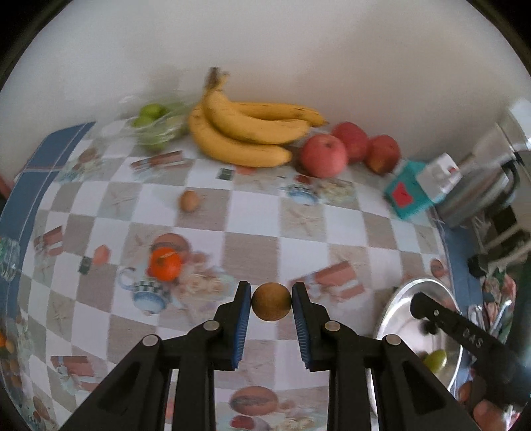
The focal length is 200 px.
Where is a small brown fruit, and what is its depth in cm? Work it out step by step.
Position in the image: (271, 298)
Endpoints: (271, 282), (271, 321)
Size in pixels = 321 - 282 = 39 px
Real size ≈ 2.5 cm
Distance = focal length × real size / size in pixels = 200 × 2.5 / 39 = 12.8 cm
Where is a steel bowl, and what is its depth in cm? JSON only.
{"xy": [397, 321], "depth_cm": 23.2}
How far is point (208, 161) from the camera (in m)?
0.291
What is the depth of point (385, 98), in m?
0.296
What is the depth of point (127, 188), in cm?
24.5
